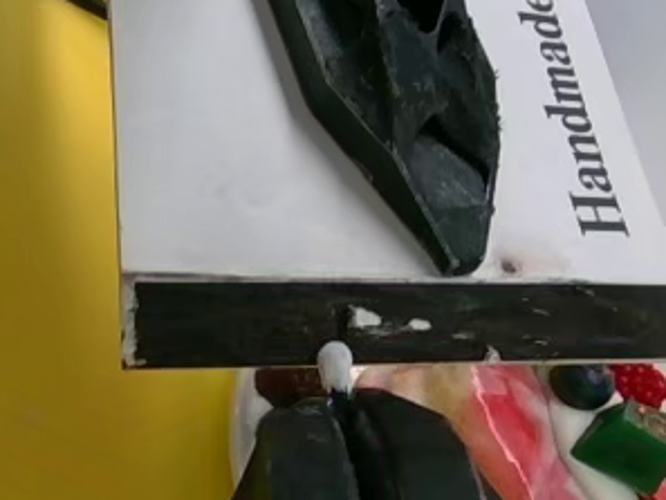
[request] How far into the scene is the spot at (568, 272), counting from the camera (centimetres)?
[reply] ~12 cm
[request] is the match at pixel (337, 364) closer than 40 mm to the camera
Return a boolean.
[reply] false
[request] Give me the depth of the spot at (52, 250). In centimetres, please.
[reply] ~20 cm
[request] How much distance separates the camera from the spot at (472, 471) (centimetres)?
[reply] ~8 cm
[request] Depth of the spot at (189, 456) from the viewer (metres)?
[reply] ~0.20 m
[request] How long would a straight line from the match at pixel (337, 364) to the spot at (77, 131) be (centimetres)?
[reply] ~15 cm
